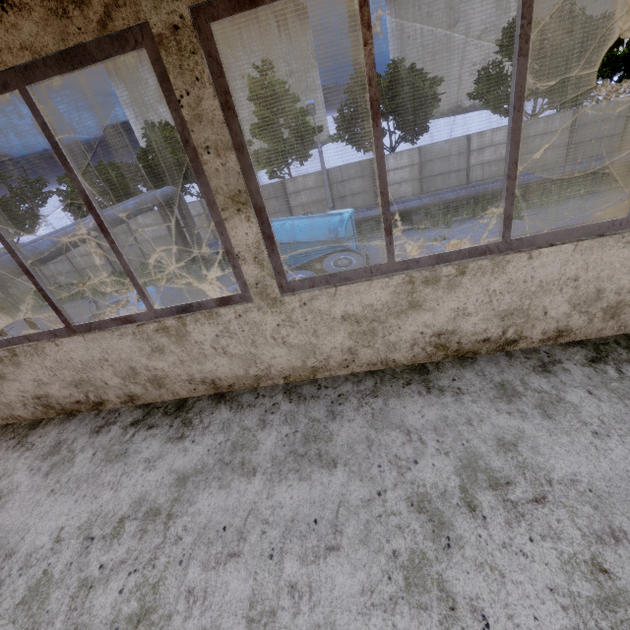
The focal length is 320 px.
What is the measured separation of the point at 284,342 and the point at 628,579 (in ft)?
6.79

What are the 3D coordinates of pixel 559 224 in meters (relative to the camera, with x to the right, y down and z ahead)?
(11.25, -4.14, 14.48)

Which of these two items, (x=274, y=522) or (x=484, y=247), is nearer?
(x=274, y=522)

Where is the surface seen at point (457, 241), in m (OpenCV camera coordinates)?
(6.94, -3.58, 15.36)

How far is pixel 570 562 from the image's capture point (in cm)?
133

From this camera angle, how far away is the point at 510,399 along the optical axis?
6.72 ft

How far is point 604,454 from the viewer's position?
1647 millimetres

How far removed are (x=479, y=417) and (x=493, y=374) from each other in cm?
42

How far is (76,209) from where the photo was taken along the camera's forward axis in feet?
85.4

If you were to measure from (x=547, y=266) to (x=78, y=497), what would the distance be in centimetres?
350

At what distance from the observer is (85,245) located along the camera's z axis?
23.2 meters

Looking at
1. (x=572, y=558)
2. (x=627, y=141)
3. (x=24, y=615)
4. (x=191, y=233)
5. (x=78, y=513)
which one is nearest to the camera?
(x=572, y=558)

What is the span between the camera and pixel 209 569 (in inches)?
63.4

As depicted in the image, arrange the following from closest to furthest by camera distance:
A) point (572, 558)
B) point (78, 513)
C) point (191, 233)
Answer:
point (572, 558)
point (78, 513)
point (191, 233)

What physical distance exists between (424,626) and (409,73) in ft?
87.4

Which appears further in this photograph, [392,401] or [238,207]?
[392,401]

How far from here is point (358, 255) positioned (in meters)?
9.70

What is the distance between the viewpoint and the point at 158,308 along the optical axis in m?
2.34

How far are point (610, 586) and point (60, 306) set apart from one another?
137 inches

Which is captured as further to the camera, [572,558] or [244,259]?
[244,259]

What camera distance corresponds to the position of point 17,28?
150 cm

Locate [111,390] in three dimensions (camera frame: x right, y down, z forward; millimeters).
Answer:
(-1792, 664, 2777)

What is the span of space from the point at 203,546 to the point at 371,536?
35.9 inches
